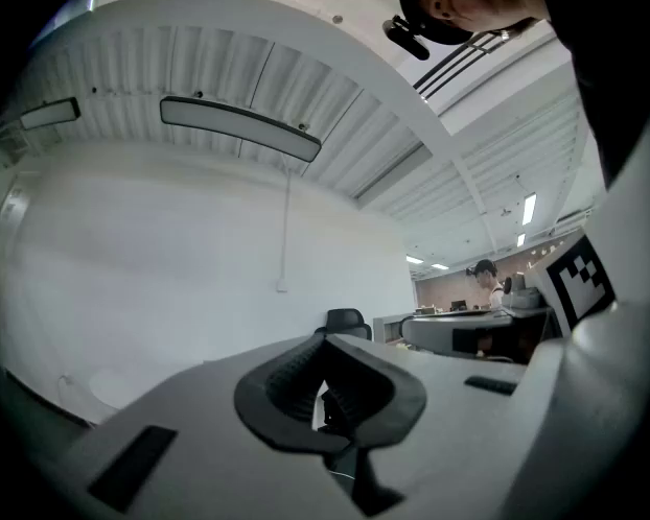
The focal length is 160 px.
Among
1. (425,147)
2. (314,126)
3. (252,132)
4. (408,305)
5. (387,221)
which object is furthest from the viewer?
(387,221)

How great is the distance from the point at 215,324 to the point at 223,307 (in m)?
0.13

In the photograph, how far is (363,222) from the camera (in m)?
2.24

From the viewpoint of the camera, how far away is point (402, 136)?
136.3 cm

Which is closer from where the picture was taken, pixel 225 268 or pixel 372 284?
pixel 225 268

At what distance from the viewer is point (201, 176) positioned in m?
1.17

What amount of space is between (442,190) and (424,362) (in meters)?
2.98

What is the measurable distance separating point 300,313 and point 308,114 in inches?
71.09

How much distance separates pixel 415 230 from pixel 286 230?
119.61 inches

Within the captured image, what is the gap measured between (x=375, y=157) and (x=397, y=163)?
1.093 ft

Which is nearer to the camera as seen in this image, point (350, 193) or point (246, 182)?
point (246, 182)

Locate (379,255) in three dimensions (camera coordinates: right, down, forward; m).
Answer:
(0.783, -0.068, 2.177)

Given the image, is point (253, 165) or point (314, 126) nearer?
point (314, 126)

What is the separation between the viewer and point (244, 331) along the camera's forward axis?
100.2 centimetres

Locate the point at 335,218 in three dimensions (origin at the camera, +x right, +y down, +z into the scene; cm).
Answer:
(13.7, -52.1, 194.0)

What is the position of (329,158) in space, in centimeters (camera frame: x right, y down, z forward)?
(5.4, -120.6, 167.2)

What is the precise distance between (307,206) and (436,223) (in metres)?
2.95

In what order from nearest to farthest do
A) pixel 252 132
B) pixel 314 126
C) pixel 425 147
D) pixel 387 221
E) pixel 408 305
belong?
pixel 252 132
pixel 314 126
pixel 425 147
pixel 408 305
pixel 387 221

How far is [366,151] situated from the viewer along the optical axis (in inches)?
62.78

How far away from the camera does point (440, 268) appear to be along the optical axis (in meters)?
5.50

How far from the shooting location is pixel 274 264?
1306 millimetres

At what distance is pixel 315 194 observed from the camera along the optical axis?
74.65 inches

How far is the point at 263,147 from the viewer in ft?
4.75
